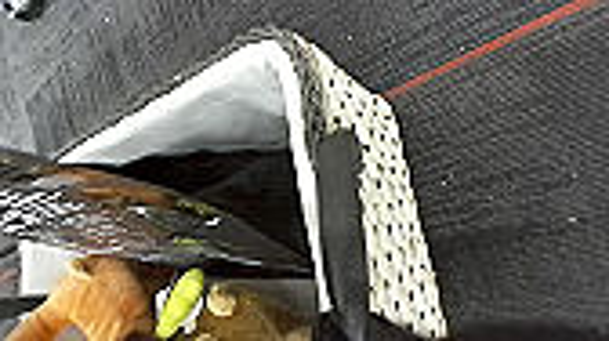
Depth check: which is nearer the camera, point <85, 121> or point <563, 233>? Tell me briefly.

Point <563, 233> is closer.

Depth check: which is nearer the camera, point <433, 88> or point <48, 48>? Tell me briefly.

Point <433, 88> is closer.

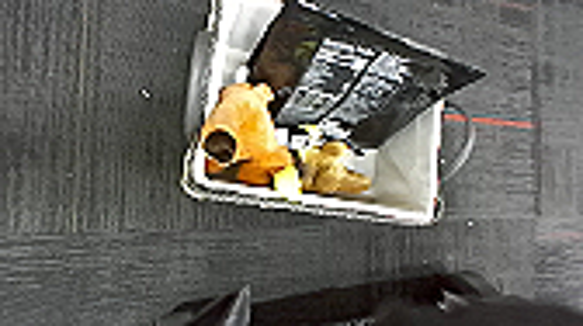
Depth check: which is nearer the camera, the black bag at <366, 78> or the basket at <400, 185>? Tell me briefly.

The black bag is closer.

Depth check: which is nearer the camera, the orange toy at <248, 130> or point <470, 286>? Tell me briefly.

The orange toy at <248, 130> is closer.

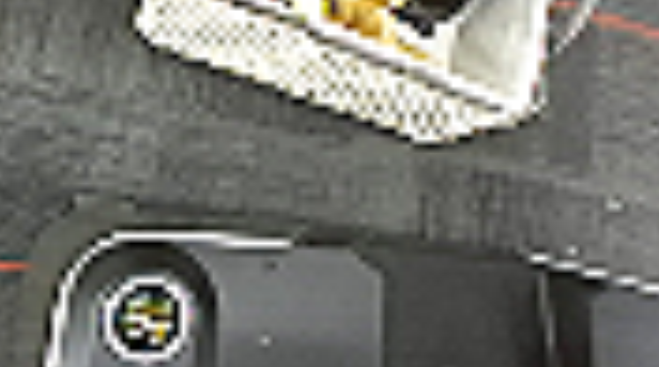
Depth check: which is nearer the camera, point <273, 243> or point <355, 183>? Tell me briefly.

Point <273, 243> is closer.

Depth check: which is nearer the camera, point <565, 86> or point <3, 93>? Tell me briefly.

Point <3, 93> is closer.

